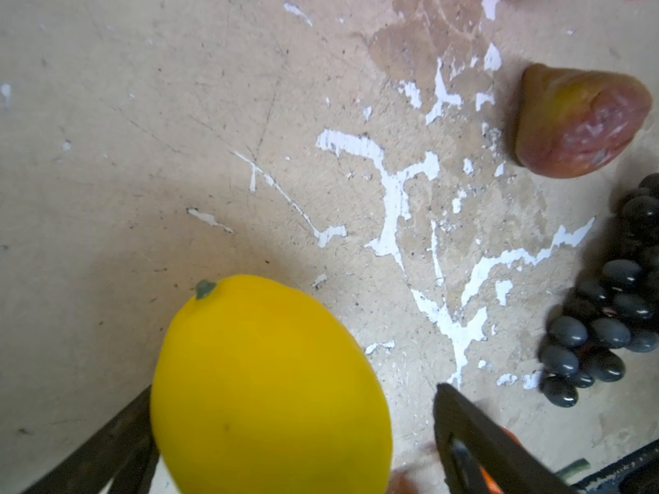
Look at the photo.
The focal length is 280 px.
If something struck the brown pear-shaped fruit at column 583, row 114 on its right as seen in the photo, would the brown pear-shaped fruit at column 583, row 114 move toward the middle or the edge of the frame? The middle
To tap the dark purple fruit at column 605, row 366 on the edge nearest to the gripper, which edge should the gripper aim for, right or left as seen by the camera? Left
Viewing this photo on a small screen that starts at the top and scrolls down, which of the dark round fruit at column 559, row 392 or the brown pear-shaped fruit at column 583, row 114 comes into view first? The brown pear-shaped fruit
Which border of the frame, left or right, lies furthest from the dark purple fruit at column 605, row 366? Left
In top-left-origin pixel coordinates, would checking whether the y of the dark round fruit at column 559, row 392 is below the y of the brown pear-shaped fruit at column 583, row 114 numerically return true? No
